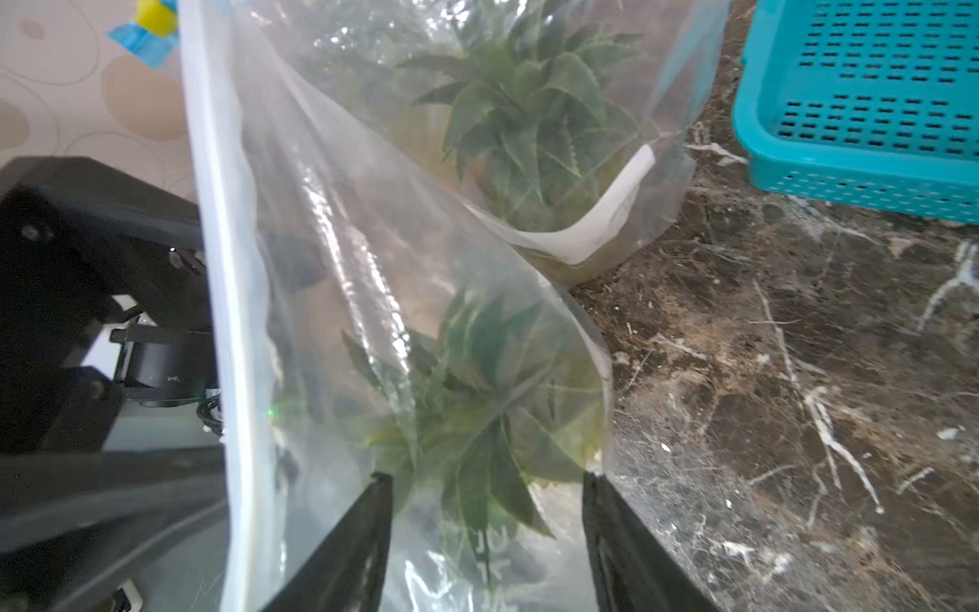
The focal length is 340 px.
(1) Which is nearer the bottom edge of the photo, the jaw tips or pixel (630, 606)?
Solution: Pixel (630, 606) is nearer the bottom of the photo than the jaw tips.
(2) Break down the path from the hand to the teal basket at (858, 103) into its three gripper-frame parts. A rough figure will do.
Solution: The fingertips need to go 309 mm right, 101 mm up and 267 mm forward.
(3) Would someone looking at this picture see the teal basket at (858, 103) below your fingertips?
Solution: No.
